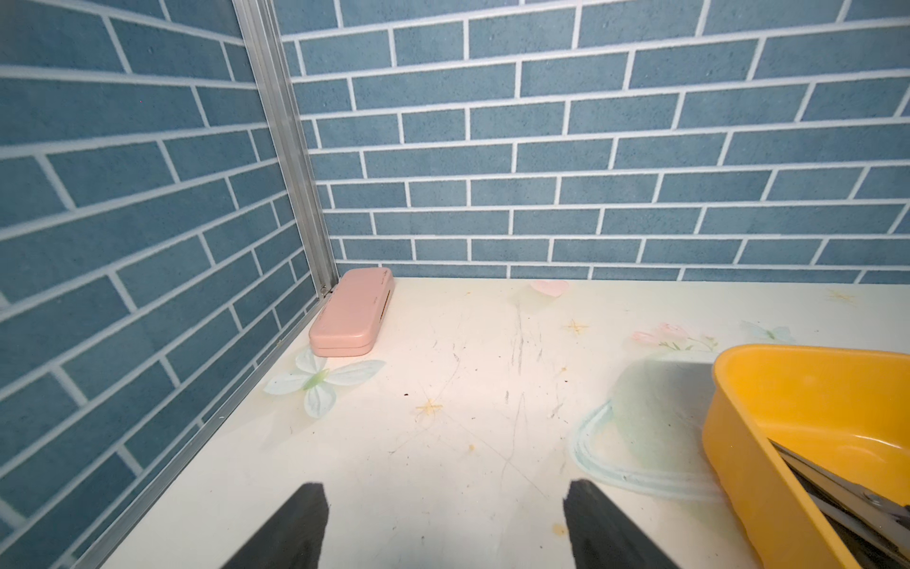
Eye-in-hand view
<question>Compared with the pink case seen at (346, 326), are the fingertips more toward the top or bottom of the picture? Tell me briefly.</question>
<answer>The fingertips are closer to the bottom edge than the pink case seen at (346, 326).</answer>
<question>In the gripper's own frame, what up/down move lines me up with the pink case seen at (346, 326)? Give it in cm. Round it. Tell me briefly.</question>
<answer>It's 9 centimetres down.</answer>
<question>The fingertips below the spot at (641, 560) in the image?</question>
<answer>No.</answer>
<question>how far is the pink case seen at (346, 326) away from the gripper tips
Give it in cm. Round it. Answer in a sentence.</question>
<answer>The pink case is located 28 centimetres from the end effector's fingertips.</answer>
